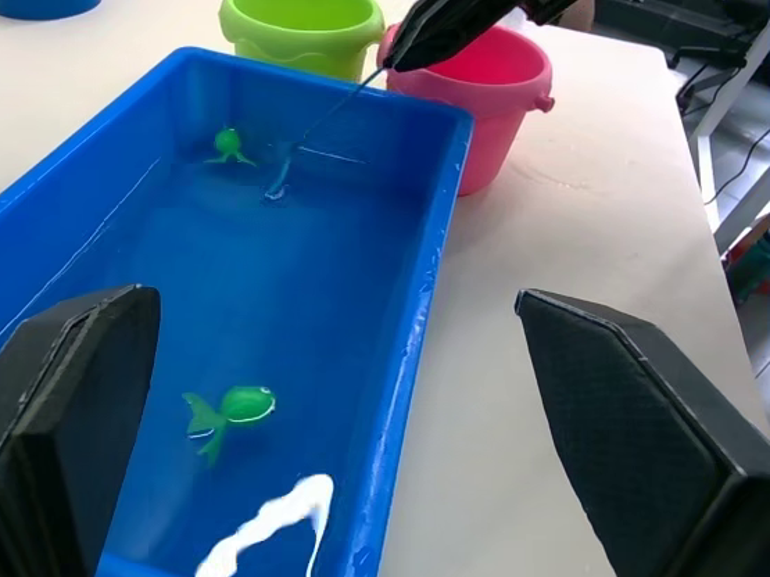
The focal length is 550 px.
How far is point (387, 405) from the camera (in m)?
0.166
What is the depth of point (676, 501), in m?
0.061
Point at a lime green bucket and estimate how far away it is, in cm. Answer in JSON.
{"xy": [303, 20], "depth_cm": 42.4}
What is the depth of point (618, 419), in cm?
7.0
